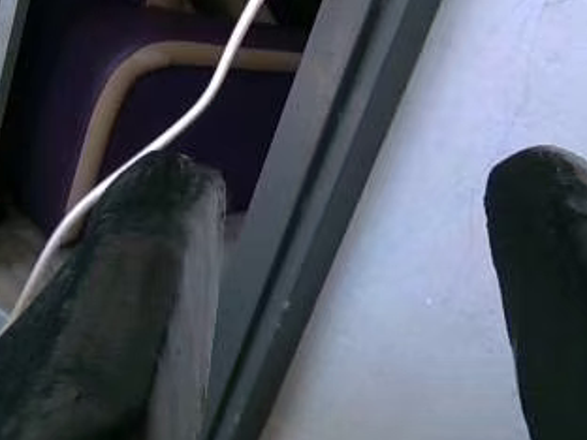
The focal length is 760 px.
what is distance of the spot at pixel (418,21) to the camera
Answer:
25.3 inches.
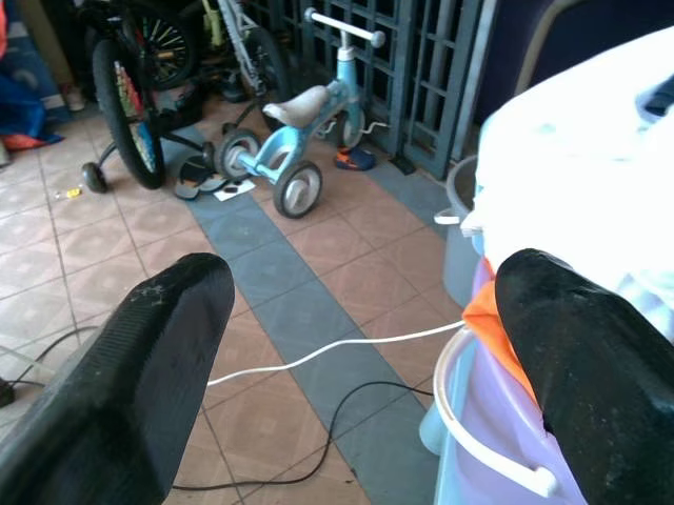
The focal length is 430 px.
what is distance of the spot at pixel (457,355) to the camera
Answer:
15.7 inches.
